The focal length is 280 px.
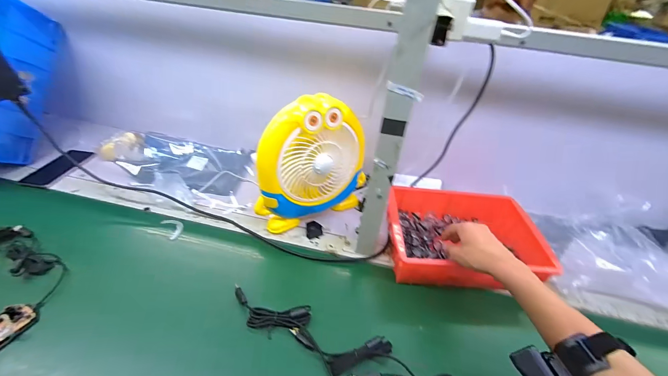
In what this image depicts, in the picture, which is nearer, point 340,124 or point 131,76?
point 340,124

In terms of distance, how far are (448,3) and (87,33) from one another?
902mm

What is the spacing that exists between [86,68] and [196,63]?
29.8 centimetres

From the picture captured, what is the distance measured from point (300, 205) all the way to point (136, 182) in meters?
0.440

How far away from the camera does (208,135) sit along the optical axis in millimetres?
1008

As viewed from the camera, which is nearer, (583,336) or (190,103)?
(583,336)

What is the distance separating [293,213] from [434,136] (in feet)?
1.130

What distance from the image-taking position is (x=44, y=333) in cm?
43.1

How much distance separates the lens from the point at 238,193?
0.705 m

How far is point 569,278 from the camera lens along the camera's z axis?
56.7 cm

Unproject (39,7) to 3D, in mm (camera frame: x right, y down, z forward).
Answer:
(-682, -417, 655)

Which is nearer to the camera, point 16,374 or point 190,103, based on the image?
point 16,374

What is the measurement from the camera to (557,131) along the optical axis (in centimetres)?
122.1

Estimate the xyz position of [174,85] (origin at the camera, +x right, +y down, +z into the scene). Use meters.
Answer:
(-0.532, -0.341, 0.942)

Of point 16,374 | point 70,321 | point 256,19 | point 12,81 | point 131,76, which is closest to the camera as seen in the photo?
point 16,374

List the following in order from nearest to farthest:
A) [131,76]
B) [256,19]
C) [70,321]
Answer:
[70,321] < [131,76] < [256,19]

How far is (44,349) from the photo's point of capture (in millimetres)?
417

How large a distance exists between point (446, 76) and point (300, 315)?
0.514m

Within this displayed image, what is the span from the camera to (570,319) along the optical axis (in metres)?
0.325

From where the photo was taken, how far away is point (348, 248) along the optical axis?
0.593 metres

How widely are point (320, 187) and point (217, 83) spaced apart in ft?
2.165

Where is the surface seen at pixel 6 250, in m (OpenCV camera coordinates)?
(-0.592, 0.112, 0.511)

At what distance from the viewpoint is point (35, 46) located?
668 millimetres
